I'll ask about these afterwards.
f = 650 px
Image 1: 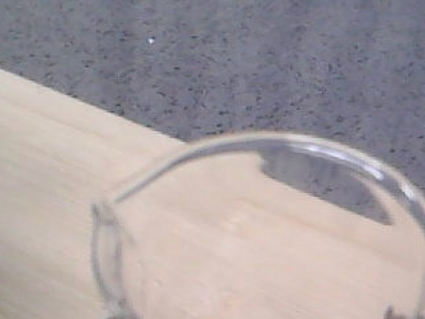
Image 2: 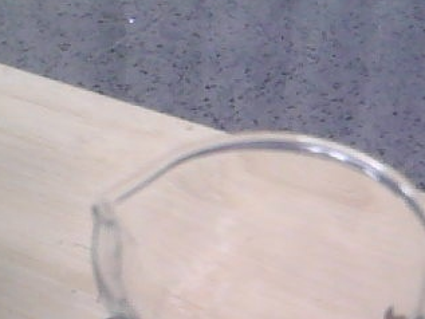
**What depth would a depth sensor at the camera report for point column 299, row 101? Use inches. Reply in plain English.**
Point column 299, row 101 sits 10.9 in from the camera.

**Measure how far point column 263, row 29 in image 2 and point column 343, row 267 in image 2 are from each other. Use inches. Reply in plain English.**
The distance of point column 263, row 29 in image 2 from point column 343, row 267 in image 2 is about 9.0 in.

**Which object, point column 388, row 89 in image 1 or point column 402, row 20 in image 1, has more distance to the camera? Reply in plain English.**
Seen from the camera, of point column 388, row 89 in image 1 and point column 402, row 20 in image 1 the further one is point column 402, row 20 in image 1.

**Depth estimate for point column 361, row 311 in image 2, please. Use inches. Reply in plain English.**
From where the picture was taken, point column 361, row 311 in image 2 is about 5.1 in away.

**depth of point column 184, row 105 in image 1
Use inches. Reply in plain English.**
The estimated depth of point column 184, row 105 in image 1 from the camera is 12.1 in.

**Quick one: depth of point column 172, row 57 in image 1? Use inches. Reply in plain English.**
The distance from the camera to point column 172, row 57 in image 1 is 13.6 in.

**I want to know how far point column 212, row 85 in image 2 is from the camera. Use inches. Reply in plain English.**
Point column 212, row 85 in image 2 lies at roughly 11.3 in from the camera.

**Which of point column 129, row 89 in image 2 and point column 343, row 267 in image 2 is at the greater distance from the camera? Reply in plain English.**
Seen from the camera, of point column 129, row 89 in image 2 and point column 343, row 267 in image 2 the further one is point column 129, row 89 in image 2.

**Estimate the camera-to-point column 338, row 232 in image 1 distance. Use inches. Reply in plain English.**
Looking through the camera, point column 338, row 232 in image 1 is about 4.4 in away.

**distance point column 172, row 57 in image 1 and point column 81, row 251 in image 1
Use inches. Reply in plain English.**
The distance of point column 172, row 57 in image 1 from point column 81, row 251 in image 1 is about 6.6 in.

